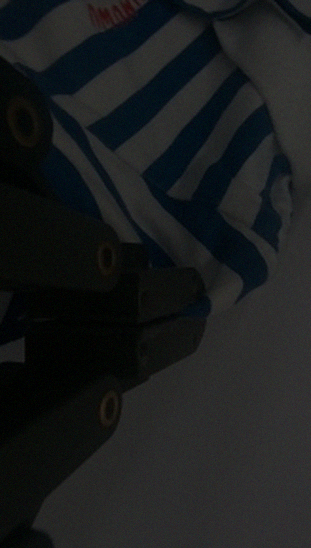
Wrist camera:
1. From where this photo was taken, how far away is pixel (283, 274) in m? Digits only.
0.164
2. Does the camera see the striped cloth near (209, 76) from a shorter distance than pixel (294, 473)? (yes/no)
yes
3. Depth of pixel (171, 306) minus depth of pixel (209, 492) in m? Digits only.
-0.051
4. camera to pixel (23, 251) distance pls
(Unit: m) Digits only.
0.056
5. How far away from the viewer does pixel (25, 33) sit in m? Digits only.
0.099
